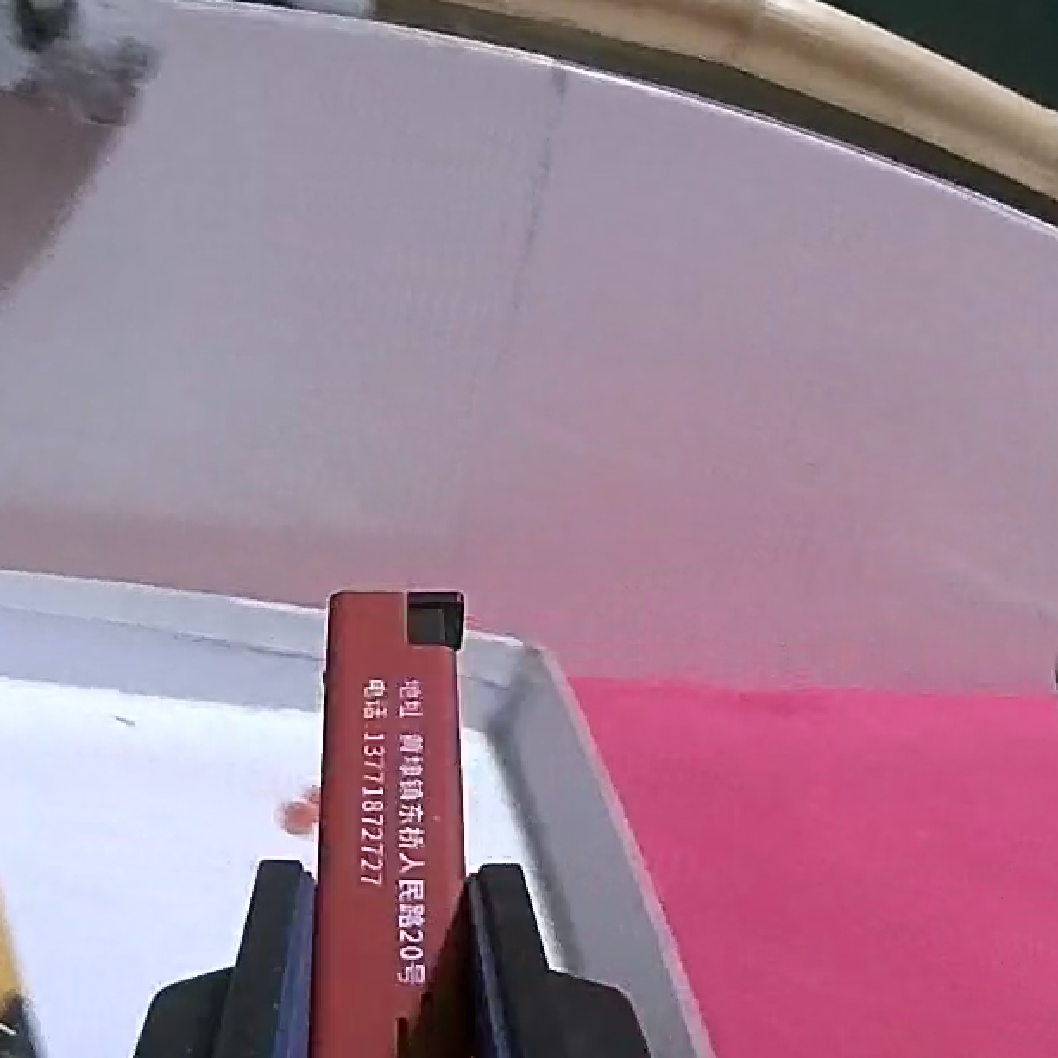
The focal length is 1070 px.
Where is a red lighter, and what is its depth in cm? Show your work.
Position in the image: (390, 993)
Edges: (316, 891), (461, 891)
Size in pixels = 461 - 316 = 145 px
Actual size ~ 1.6 cm
Distance from the camera = focal length * actual size / size in pixels = 1070 * 1.6 / 145 = 11.8 cm
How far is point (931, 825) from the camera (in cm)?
41.3
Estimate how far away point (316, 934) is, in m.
0.114
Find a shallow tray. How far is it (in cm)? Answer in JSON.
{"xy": [121, 743], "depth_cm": 36.5}
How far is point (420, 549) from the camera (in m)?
0.423
